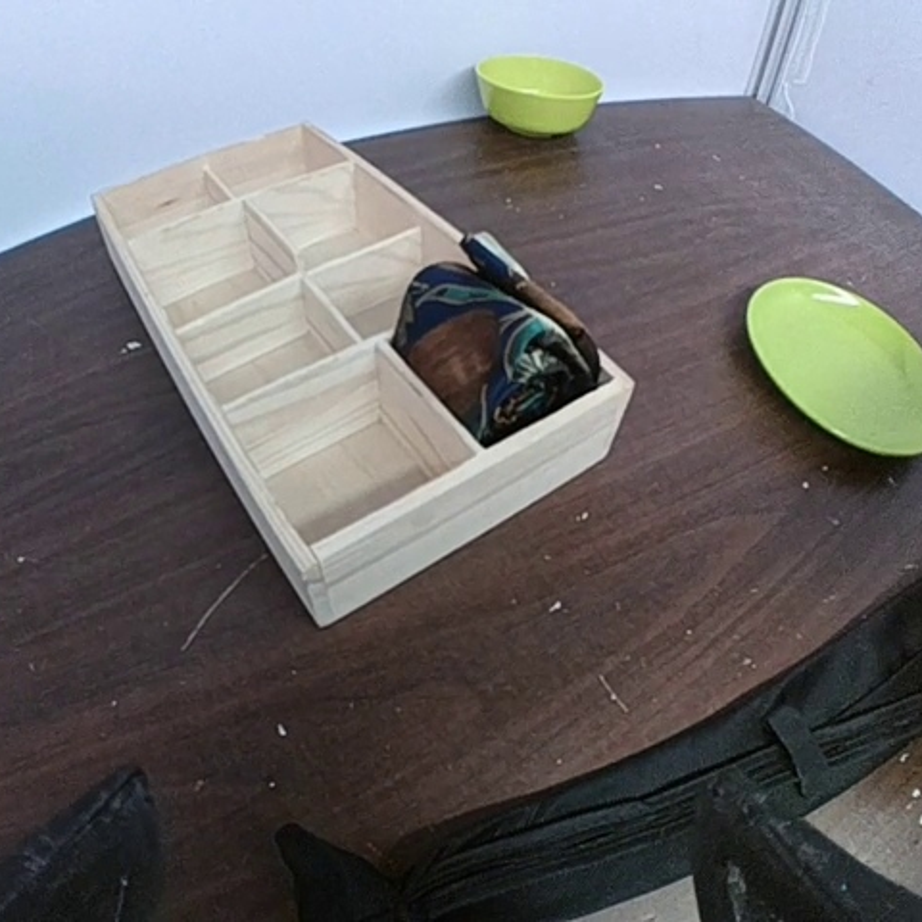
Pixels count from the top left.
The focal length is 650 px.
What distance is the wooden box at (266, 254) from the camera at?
Approximately 35.2 cm.
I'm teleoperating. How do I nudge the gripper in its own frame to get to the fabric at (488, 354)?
Right 2.2 cm / up 3.2 cm / forward 17.3 cm.
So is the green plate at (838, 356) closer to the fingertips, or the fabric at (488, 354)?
The fabric.
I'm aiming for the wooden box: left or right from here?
Left.
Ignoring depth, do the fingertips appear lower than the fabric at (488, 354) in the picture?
Yes.
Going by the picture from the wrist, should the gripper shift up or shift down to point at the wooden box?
Up.
